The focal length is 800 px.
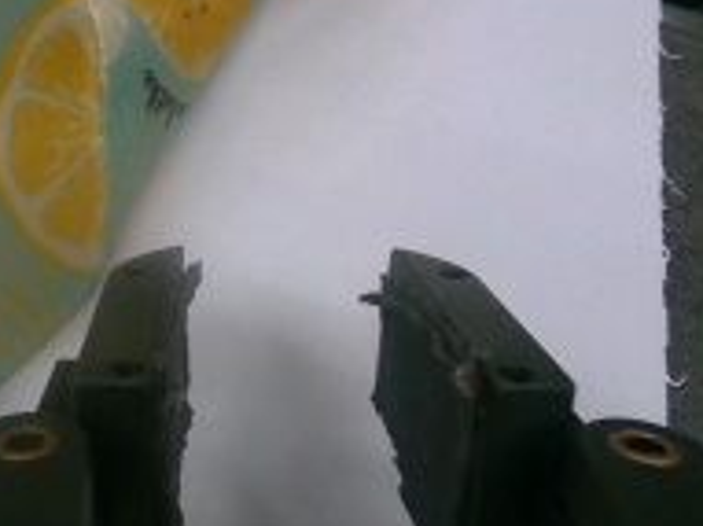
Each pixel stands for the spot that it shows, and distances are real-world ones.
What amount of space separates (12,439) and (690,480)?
2.23 inches

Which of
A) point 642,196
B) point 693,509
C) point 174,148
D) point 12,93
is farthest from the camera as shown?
point 642,196

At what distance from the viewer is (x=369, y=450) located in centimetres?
13.7

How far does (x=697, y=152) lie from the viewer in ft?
3.619

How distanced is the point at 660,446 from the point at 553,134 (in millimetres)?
121

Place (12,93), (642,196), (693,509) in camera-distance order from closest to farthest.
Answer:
1. (693,509)
2. (12,93)
3. (642,196)

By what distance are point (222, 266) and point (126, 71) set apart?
1.59 inches

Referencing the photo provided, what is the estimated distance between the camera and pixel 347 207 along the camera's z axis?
0.162m

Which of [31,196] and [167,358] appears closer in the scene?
[167,358]

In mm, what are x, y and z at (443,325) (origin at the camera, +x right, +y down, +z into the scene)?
(9, 7, 89)

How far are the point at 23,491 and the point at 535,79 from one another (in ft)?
0.527

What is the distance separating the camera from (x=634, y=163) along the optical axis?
7.34 inches

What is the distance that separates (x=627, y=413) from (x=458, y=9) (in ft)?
0.337

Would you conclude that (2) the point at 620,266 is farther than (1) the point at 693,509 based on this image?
Yes

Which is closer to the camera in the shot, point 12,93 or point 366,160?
point 12,93

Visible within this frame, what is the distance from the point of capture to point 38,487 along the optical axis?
0.061 metres

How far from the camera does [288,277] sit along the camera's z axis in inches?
5.92

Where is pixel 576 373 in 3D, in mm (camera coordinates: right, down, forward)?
(40, 20, 155)

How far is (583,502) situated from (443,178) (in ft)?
0.355

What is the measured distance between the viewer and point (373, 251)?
0.158 m

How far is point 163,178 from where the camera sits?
15.6 centimetres

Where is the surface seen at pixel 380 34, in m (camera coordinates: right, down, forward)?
(0.006, -0.053, 0.190)

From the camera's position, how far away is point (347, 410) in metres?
0.140
